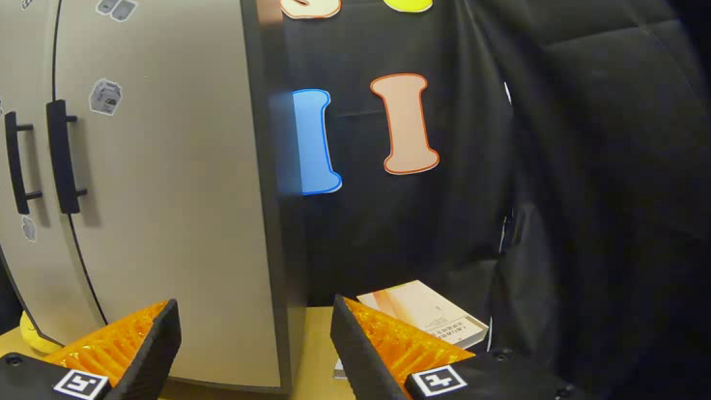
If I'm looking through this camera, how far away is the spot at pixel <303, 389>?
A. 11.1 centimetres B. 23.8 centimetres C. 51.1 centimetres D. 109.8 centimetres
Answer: C
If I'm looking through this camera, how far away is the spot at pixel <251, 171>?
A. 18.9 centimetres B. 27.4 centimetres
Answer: B
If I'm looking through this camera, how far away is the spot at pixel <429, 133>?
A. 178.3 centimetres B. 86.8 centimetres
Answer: B
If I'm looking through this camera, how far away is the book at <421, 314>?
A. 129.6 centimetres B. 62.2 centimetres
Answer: B
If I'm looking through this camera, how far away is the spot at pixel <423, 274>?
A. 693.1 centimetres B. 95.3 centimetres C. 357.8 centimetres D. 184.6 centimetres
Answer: B
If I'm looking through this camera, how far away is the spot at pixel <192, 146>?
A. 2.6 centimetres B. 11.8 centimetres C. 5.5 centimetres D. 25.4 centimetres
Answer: D
